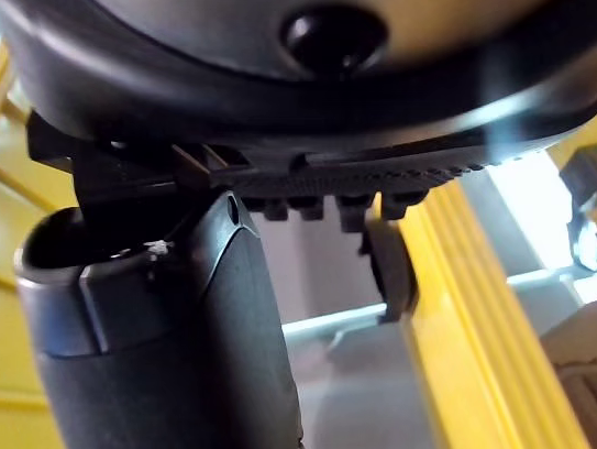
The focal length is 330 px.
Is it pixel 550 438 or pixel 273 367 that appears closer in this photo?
pixel 273 367

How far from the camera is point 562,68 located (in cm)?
5.9

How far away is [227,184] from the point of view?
0.279ft

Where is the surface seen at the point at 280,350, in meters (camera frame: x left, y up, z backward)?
(0.005, -0.034, -0.086)

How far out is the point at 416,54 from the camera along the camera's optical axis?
58 mm

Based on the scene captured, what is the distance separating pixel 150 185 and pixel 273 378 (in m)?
0.052

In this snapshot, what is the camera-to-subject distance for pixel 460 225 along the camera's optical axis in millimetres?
303

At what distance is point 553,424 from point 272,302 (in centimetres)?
26.8

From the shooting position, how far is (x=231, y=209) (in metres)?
0.074

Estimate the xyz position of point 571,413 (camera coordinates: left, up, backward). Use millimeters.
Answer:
(-197, -136, -232)

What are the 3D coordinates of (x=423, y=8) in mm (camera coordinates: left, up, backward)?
(-19, 32, -52)

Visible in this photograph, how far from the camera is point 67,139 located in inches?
2.71

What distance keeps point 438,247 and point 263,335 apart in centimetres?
26.4

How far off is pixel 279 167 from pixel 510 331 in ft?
0.881

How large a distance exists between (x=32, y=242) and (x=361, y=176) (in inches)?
2.82

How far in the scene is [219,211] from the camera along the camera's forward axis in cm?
6.8

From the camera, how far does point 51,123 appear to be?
2.63 inches

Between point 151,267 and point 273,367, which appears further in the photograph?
point 273,367

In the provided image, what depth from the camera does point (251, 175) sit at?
84 mm

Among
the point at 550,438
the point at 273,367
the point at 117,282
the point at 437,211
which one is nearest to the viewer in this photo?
the point at 117,282

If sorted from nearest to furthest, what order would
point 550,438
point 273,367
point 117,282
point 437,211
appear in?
point 117,282
point 273,367
point 550,438
point 437,211

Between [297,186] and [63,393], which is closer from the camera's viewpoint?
[63,393]

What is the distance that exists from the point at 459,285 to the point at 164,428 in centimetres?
28.0
